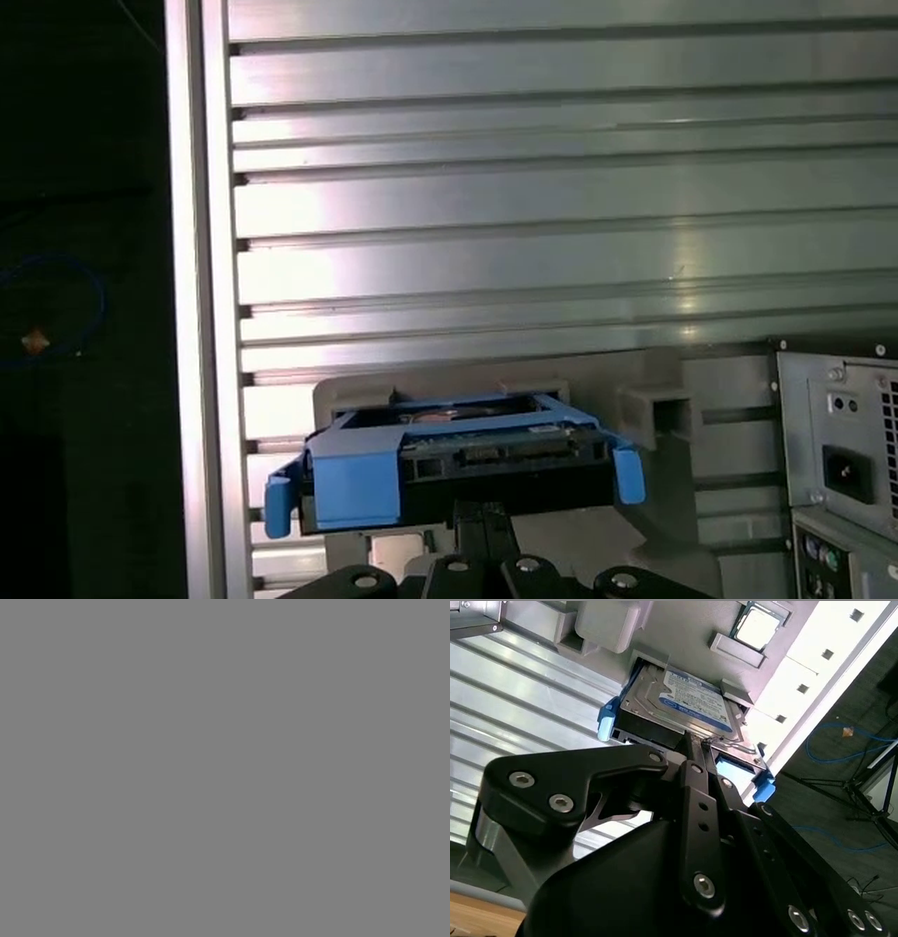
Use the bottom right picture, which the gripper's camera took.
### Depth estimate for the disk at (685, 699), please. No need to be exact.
21 cm.

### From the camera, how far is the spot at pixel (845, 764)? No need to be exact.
Around 126 cm.

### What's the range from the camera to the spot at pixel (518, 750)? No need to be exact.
It's 36 cm away.

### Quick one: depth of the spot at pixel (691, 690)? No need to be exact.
Estimated at 24 cm.

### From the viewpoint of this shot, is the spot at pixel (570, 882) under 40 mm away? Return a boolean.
False

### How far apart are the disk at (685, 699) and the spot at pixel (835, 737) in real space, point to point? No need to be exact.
I'd say 120 cm.

